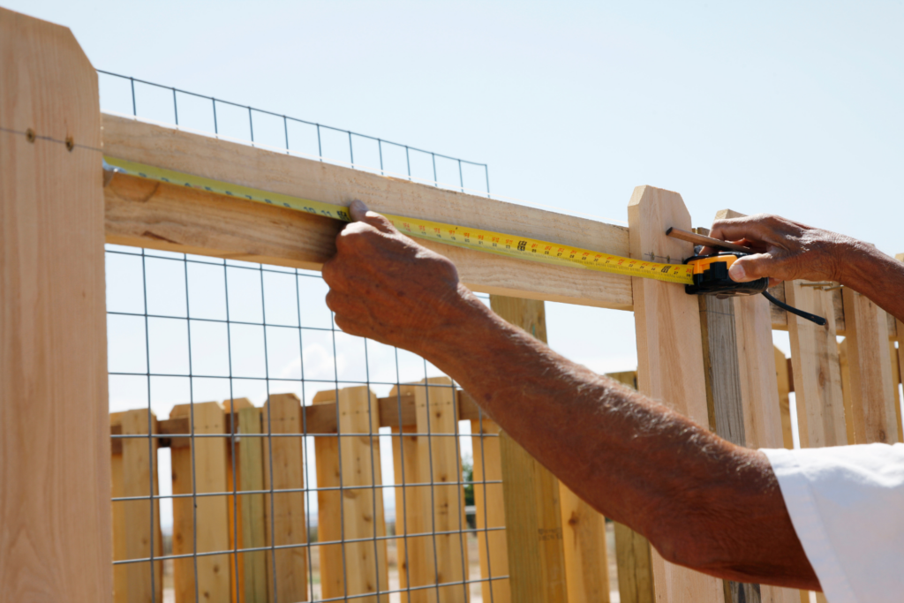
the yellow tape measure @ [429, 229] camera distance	1.6 m
